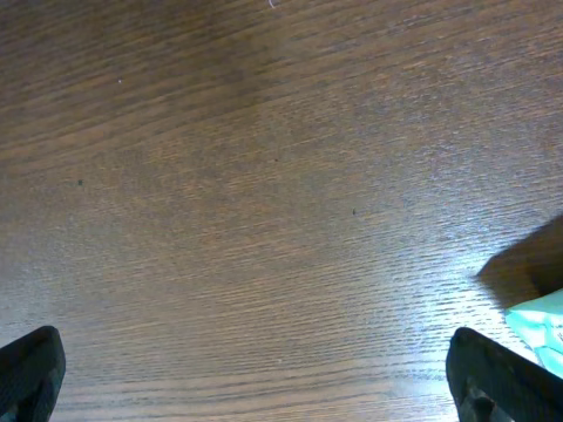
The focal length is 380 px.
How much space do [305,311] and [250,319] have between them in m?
0.031

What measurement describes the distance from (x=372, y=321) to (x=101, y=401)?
17.7cm

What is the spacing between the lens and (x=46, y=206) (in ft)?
0.646

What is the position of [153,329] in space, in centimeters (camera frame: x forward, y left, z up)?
(21.5, 7.4, -6.9)

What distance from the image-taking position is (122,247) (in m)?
0.201

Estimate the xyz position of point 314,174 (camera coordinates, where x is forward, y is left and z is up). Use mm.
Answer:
(183, -16, 18)

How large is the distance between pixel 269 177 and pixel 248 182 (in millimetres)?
11

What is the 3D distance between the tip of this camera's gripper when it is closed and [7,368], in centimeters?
5.2

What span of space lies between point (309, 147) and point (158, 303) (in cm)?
11.9

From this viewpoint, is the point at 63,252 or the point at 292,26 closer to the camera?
the point at 292,26

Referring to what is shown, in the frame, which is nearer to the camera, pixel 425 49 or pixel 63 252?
pixel 425 49

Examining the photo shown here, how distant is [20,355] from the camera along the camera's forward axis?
0.075 metres

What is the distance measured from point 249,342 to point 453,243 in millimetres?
118

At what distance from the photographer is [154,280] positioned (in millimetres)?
206

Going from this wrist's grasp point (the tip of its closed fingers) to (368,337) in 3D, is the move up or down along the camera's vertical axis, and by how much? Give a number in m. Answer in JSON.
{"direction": "down", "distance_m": 0.033}

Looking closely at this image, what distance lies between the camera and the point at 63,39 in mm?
172

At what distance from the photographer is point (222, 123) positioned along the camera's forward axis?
0.179m

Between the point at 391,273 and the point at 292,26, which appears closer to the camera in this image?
the point at 292,26

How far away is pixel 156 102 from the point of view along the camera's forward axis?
0.584 ft

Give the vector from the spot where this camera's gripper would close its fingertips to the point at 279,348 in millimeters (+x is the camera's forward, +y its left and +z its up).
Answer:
(118, -7, -42)

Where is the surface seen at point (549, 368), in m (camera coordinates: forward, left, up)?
(0.181, -0.120, -0.071)

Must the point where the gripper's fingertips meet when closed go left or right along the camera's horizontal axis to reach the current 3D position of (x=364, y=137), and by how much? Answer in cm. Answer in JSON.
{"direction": "right", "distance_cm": 4.6}

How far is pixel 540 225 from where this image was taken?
0.604ft

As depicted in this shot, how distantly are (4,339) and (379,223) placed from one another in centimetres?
23.7

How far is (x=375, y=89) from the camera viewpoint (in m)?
0.171
